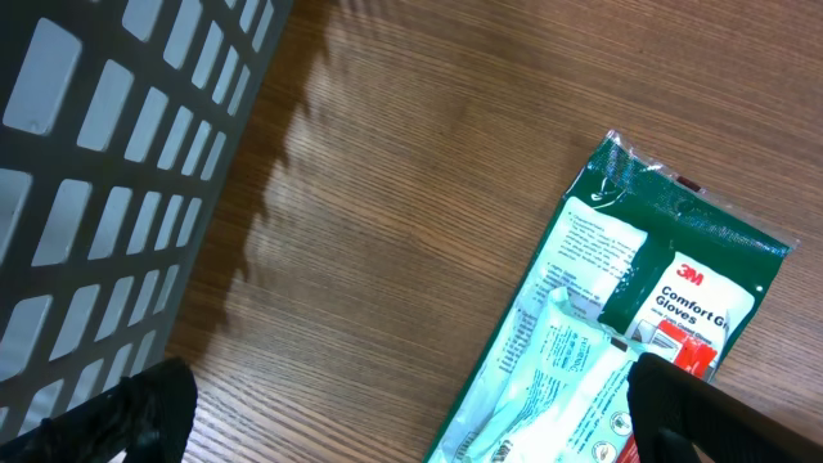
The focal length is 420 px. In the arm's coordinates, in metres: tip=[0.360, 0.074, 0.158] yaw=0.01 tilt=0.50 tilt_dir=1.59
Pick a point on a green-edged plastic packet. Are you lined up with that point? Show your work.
Green-edged plastic packet: pixel (659, 256)
Where the gripper would land: (412, 296)
Error right in the image ~ 0.151 m
Error up in the image ~ 0.026 m
Image right, in the arm's axes = (cos(yaw), sin(yaw)) = (cos(0.01), sin(0.01)) = (1.000, 0.010)
Image up, in the arm's axes = (-sin(yaw), cos(yaw)) = (-0.010, 1.000)
Move = error right * image right + error up * image up = 0.151 * (1.000, 0.010) + 0.026 * (-0.010, 1.000) = (0.151, 0.028) m
Target = tip + move = (0.360, 0.074) + (0.151, 0.028) = (0.511, 0.102) m
Length of the move = sqrt(0.151**2 + 0.028**2) = 0.154 m
Lined up (within 0.02 m)? 0.154 >= 0.02, so no
